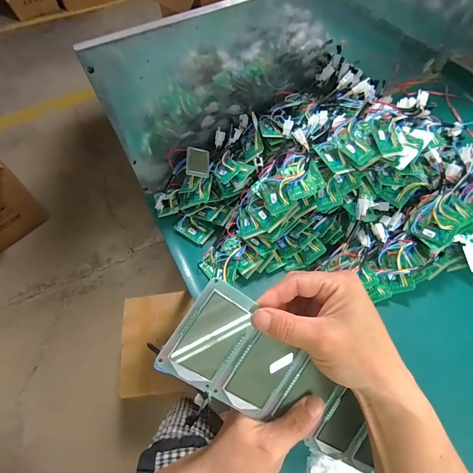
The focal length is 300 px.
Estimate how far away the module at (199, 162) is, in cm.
65.5
